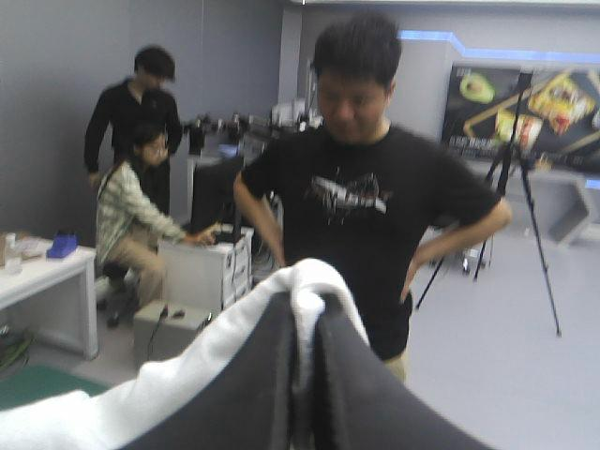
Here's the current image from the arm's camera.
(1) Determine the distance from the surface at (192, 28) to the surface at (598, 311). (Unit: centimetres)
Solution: It comes to 385.9 cm.
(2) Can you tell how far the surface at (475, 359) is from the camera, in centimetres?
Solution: Looks like 267.3 cm.
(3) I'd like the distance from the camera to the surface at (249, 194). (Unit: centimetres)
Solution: Somewhere near 119.3 cm.
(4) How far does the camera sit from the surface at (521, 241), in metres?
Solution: 4.932 m.
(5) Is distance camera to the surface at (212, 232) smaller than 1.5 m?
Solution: Nope
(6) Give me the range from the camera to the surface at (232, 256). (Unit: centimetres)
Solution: 241.4 cm.
